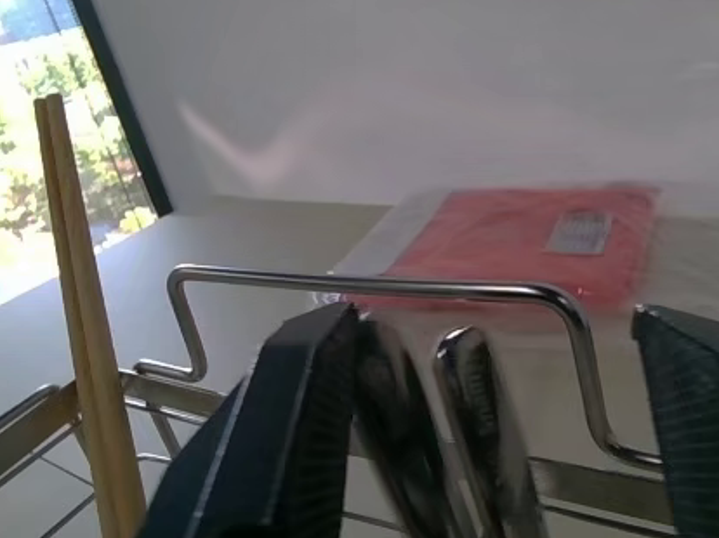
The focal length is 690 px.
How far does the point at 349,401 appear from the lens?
0.281 feet

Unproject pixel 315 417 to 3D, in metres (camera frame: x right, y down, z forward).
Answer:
(-0.005, 0.015, 0.071)

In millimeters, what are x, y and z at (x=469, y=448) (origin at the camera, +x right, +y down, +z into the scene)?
(16, 27, 101)

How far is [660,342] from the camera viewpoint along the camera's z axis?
0.294ft

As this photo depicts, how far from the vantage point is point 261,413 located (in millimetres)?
68

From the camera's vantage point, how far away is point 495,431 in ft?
0.33

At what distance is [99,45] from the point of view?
1027mm

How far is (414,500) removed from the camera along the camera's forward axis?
9.6 centimetres

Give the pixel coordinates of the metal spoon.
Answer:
(494,502)

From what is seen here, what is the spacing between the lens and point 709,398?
7.4cm

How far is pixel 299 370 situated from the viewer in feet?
0.24
